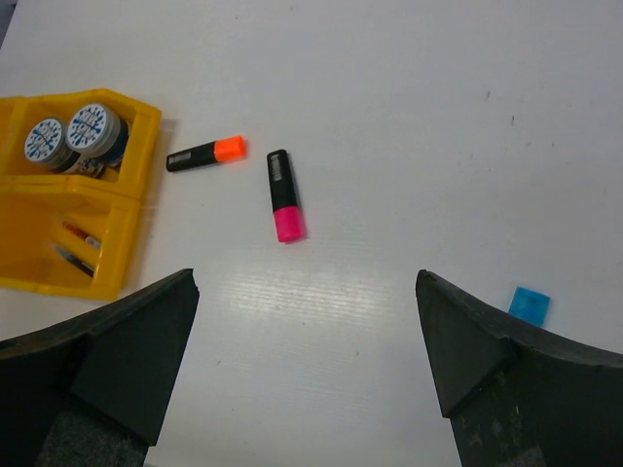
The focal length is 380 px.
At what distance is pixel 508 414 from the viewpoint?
3.01 inches

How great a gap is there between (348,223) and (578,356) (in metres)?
0.321

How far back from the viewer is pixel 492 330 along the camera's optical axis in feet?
0.287

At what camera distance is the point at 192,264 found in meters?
0.432

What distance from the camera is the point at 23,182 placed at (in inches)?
17.35

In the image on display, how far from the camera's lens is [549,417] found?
0.063 m

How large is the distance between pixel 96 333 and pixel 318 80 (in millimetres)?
416

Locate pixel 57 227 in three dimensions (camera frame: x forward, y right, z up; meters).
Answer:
(0.506, -0.351, 0.005)

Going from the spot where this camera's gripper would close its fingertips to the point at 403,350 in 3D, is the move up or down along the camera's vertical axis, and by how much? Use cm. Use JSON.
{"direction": "down", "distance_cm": 8.8}

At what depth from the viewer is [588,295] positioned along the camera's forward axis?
307mm

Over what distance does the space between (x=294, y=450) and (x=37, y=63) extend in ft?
2.357

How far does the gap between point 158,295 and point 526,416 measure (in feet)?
0.324

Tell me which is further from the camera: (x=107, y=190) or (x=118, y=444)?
(x=107, y=190)

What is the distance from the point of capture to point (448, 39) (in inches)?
16.11

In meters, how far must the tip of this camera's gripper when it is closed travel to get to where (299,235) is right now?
0.243

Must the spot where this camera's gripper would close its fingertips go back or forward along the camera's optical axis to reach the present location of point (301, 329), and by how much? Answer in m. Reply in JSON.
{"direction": "forward", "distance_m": 0.224}

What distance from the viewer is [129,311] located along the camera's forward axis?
0.099 metres

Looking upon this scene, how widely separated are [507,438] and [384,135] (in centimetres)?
35.6

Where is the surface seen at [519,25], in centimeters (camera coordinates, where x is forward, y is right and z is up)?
(38.8, 20.5, 21.1)

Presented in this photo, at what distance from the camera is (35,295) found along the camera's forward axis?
0.494 m

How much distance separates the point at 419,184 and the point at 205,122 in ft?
0.920

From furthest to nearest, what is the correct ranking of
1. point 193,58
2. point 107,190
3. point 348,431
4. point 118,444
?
point 193,58, point 107,190, point 348,431, point 118,444

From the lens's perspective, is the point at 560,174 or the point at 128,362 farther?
the point at 560,174

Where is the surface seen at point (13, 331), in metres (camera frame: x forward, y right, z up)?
(0.489, -0.397, -0.130)

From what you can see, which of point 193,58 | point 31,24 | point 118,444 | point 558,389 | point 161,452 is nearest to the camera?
point 558,389

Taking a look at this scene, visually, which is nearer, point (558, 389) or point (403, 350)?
point (558, 389)

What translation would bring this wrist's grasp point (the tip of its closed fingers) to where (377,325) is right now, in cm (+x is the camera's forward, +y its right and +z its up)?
(20.3, 5.8, -6.8)
